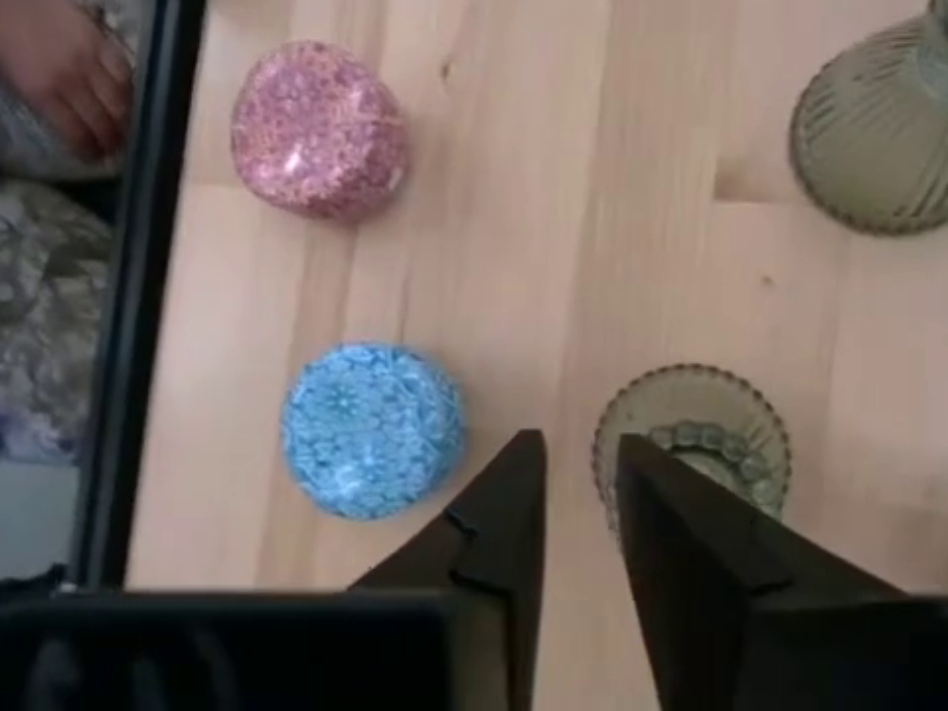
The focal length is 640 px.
Q: Is the pink holder at (316, 119) to the right of the robot's fingers?
[1] Yes [2] No
A: 2
Q: Is the Euclidean distance from the gripper fingertips to the blue holder at (374, 407) greater than 17 cm?
[1] No [2] Yes
A: 1
Q: To move away from the pink holder at (316, 119), should the gripper go up or down in the image?
[1] down [2] up
A: 1
